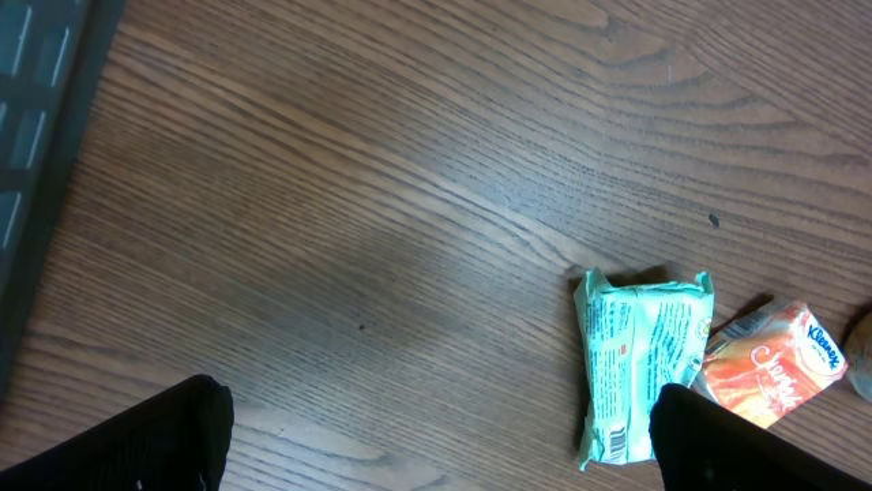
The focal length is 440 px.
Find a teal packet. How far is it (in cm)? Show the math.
Position in the image: (646, 321)
Edge pixels: (587, 369), (700, 365)
Size in the image = √((700 - 587)² + (369 - 365)²) = 113 px
Actual size ≈ 6.5 cm
Depth = focal length × actual size / size in the image = 440 × 6.5 / 113 = 25.3 cm
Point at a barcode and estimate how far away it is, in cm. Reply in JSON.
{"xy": [619, 434], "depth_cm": 25.1}
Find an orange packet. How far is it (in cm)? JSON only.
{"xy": [773, 362], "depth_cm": 24.9}
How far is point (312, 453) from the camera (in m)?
0.262
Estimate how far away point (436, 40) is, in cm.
24.0
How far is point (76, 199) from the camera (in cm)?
23.4
